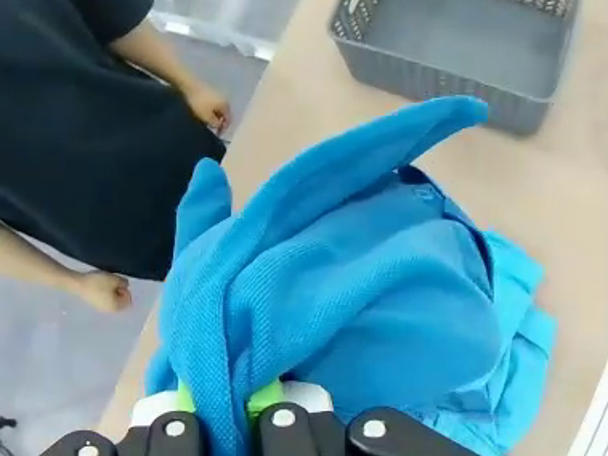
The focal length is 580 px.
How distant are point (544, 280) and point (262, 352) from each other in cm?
67.0

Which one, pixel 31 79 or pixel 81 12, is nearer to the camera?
pixel 31 79

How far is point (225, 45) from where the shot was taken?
1916mm

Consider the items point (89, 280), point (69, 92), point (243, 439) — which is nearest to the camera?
point (243, 439)

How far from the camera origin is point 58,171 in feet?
2.44

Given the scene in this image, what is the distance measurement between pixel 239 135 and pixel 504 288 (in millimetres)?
432

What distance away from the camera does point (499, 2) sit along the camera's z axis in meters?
0.80

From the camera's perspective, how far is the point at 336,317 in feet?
0.42

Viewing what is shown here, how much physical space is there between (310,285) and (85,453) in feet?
0.20

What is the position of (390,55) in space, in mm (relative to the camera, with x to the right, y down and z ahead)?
(110, -211, 692)

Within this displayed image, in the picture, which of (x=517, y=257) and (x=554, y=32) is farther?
(x=554, y=32)

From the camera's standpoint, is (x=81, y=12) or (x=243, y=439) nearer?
(x=243, y=439)

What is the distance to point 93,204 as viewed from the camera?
828 millimetres

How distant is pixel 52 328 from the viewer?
1.81 meters

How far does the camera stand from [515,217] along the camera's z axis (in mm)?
732

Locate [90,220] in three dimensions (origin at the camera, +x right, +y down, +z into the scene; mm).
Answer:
(-322, -8, 839)

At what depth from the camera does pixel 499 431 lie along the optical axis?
0.66 metres

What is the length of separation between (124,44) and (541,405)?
0.80 metres

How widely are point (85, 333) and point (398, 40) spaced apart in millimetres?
1421

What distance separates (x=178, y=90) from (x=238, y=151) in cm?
20.9

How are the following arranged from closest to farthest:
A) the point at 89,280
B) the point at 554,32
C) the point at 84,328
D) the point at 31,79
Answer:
the point at 31,79 → the point at 554,32 → the point at 89,280 → the point at 84,328

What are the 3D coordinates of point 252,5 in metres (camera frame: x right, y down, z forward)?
(-0.169, -0.766, 1.899)

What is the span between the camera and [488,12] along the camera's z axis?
80.1cm
